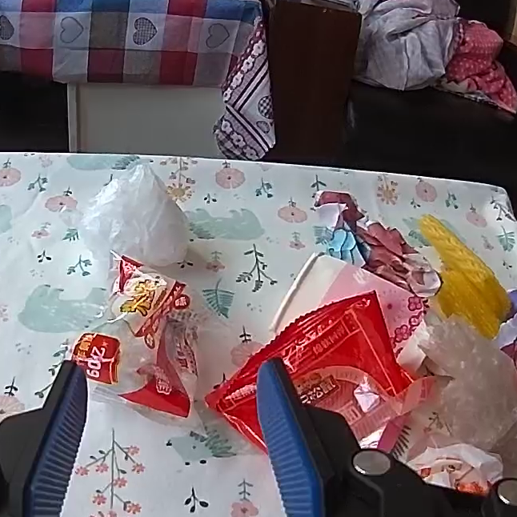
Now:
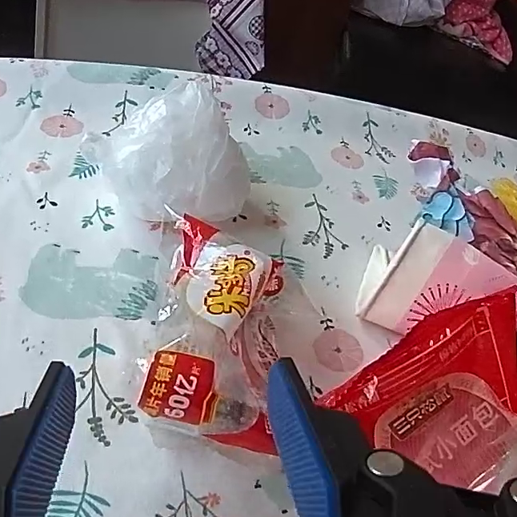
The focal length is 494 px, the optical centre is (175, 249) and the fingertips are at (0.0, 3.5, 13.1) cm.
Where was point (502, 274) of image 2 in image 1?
[391, 289]
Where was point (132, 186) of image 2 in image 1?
[97, 242]
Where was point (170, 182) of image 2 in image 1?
[122, 238]
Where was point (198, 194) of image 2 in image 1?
[144, 245]
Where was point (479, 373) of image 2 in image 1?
[361, 366]
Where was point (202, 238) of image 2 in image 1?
[132, 271]
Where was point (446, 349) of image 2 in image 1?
[320, 345]
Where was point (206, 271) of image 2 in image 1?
[127, 291]
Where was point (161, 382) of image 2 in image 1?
[83, 350]
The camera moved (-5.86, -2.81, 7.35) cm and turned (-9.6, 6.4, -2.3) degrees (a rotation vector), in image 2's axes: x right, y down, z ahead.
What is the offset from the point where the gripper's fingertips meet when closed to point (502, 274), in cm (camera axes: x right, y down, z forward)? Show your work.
In image 1: (391, 289)
Lens distortion: too large to triangulate
Estimated depth ≈ 18.7 cm
Right of the camera ≈ 14.7 cm
Down from the camera ≈ 1.1 cm
From the fingertips = (right, down, depth) - fingertips = (14.7, 1.1, 18.7) - (0.0, 3.5, 13.1) = (14.7, -2.4, 5.6) cm
Between the fingers? no
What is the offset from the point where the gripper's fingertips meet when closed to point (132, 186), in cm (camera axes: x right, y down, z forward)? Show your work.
In image 1: (97, 242)
Lens distortion: small
With the camera's turn undone = (97, 242) rotated by (9.6, -6.4, 2.3) degrees = (39, 153)
Disparity in x = 39 - 132 = -93 px
Pixels from centre = 39 - 175 = -136 px
Depth = (focal length × move right - pixels from centre × move ahead) / disparity = (494 × (-5.86) - (-136) × 7.35) / (-93) = (-2894.84 - (-999.6)) / (-93) = -1895.24 / (-93) = 20.4 cm
Right of the camera = (x - centre x) × depth / focal length = (132 - 175) × 20.4 / 494 = -1.8 cm
Down from the camera = (y - centre y) × depth / focal length = (186 - 249) × 20.4 / 494 = -2.6 cm
From the fingertips = (right, down, depth) - fingertips = (-1.8, -2.6, 20.4) - (0.0, 3.5, 13.1) = (-1.8, -6.1, 7.3) cm
Between the fingers? no
